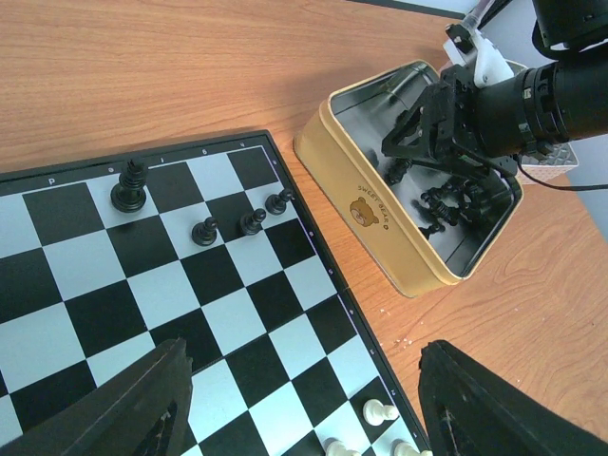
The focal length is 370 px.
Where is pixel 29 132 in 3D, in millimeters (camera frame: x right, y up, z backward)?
(-167, 60, -227)

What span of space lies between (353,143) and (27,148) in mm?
215

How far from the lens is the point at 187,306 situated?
0.712 feet

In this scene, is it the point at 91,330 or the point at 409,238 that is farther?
the point at 409,238

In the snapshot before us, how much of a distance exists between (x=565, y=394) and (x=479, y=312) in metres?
0.135

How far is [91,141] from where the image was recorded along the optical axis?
244 millimetres

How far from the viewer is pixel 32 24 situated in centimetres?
25.5

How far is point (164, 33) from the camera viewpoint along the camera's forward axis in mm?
307

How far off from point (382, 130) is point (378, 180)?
0.444 ft

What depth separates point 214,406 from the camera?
0.203 meters

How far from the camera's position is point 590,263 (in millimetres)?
521

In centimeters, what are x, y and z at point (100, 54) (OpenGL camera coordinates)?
(-14.8, 12.9, -27.1)

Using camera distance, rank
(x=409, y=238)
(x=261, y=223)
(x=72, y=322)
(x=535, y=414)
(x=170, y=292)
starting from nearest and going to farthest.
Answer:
(x=535, y=414) < (x=72, y=322) < (x=170, y=292) < (x=261, y=223) < (x=409, y=238)

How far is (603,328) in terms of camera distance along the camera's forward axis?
0.471 m

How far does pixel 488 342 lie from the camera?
0.356m

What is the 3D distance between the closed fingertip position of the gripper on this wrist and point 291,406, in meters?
0.148

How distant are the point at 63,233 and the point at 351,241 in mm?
210

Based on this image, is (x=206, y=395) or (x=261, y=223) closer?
(x=206, y=395)

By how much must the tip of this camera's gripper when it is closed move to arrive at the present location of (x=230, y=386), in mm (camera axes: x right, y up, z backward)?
(-42, -55, -116)

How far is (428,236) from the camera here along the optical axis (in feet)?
1.139

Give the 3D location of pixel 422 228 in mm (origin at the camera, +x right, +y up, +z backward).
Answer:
(116, 0, -356)

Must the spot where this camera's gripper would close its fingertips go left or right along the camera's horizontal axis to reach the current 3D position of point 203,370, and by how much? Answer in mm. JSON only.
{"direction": "left", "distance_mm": 56}

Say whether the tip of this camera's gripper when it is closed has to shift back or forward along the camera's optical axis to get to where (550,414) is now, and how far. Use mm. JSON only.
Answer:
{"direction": "back", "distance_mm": 37}

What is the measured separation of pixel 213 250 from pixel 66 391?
10.6 centimetres

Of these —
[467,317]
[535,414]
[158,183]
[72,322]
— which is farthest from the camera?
[467,317]

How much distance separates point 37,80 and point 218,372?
22.2 cm

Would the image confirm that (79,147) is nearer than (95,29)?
Yes
